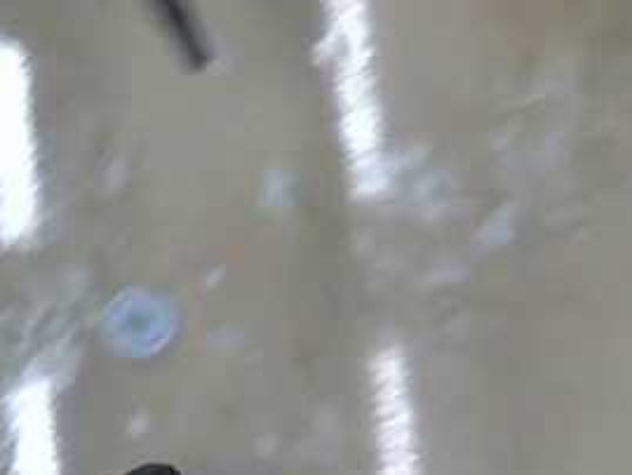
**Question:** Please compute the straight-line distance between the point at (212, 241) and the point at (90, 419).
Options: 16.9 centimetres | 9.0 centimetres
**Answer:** 9.0 centimetres

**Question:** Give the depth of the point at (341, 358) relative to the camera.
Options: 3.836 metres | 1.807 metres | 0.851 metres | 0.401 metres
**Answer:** 0.401 metres

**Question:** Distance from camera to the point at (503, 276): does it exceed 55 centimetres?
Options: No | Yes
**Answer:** No

